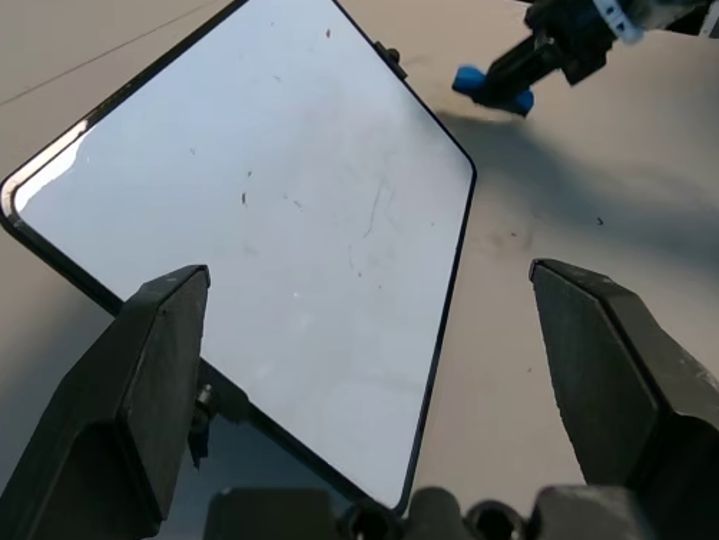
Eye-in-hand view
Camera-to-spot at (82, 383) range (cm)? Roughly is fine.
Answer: 8
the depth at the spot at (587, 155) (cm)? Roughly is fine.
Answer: 46
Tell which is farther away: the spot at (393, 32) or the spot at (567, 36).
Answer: spot at (393, 32)
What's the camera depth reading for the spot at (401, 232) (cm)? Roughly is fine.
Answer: 32
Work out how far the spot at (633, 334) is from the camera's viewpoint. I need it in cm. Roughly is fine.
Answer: 9
